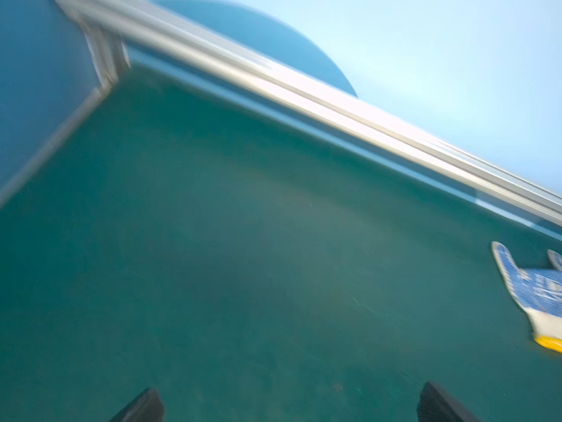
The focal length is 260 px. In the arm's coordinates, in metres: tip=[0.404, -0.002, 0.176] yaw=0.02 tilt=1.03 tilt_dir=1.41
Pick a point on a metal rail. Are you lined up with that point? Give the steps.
Metal rail: at (125, 15)
Where the gripper would land if lowered straight down: (233, 402)
Gap right in the picture ≈ -0.169 m
Gap up in the picture ≈ 0.353 m
Picture right, in the arm's axes = (cos(yaw), sin(yaw)) = (cos(0.02), sin(0.02)) = (1.000, 0.020)
Picture up, in the arm's axes = (-sin(yaw), cos(yaw)) = (-0.020, 1.000)
Move = gap right · picture right + gap up · picture up = -0.169 · (1.000, 0.020) + 0.353 · (-0.020, 1.000) = (-0.176, 0.350) m
Target = tip + move = (0.404, -0.002) + (-0.176, 0.350) = (0.228, 0.348) m
Distance to move = √((-0.176)² + 0.350²) = 0.392 m
Lined up (within 0.02 m)? 0.392 ≥ 0.02, so no
